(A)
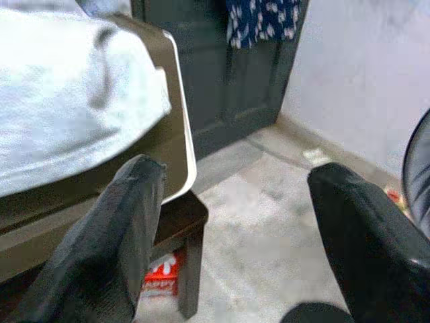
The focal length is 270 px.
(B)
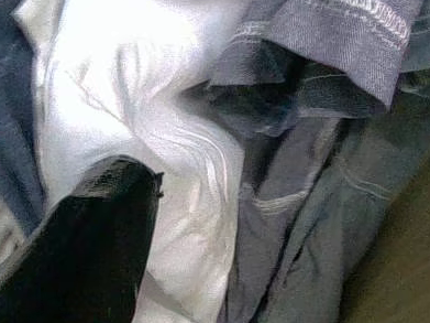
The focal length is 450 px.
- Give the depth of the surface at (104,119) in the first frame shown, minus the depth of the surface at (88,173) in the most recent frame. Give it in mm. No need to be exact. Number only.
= 138
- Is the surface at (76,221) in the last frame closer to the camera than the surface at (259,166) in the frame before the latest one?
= Yes.
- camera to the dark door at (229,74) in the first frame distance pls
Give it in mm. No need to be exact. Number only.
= 1072
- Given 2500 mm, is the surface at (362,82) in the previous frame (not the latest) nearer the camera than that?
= Yes.
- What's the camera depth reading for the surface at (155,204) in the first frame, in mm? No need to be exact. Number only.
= 91
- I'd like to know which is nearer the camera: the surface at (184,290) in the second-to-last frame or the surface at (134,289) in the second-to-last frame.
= surface at (134,289) in the second-to-last frame
